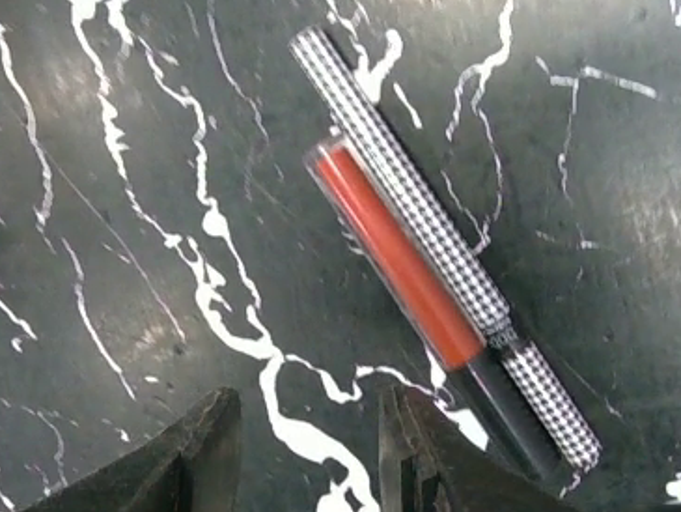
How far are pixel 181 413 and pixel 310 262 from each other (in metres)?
0.069

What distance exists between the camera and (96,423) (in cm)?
24.1

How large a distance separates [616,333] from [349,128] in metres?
0.085

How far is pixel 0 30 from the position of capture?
0.211 m

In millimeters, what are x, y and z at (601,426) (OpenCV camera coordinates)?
(70, 45, 191)

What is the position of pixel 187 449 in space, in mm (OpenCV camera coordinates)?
(-22, 27, 102)

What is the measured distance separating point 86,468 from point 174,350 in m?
0.062

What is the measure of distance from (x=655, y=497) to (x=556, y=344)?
2.02 inches

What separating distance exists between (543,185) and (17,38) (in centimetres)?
14.9

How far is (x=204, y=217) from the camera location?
0.209 m

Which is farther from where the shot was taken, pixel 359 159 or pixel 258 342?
pixel 258 342

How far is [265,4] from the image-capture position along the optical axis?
188 millimetres

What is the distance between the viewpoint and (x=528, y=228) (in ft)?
0.602

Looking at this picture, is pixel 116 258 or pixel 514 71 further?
pixel 116 258

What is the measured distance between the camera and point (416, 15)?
178 millimetres

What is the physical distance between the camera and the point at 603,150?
0.174m

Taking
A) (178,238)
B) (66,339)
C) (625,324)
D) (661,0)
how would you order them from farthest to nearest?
(66,339) → (178,238) → (625,324) → (661,0)

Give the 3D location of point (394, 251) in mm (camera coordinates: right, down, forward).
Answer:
(14, -1, 184)

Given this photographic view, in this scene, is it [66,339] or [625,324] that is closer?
[625,324]

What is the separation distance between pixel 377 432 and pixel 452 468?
0.394ft

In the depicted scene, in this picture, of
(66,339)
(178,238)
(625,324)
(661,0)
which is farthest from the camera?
(66,339)

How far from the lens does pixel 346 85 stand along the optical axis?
0.599 ft

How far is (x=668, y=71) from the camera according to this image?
6.51 inches
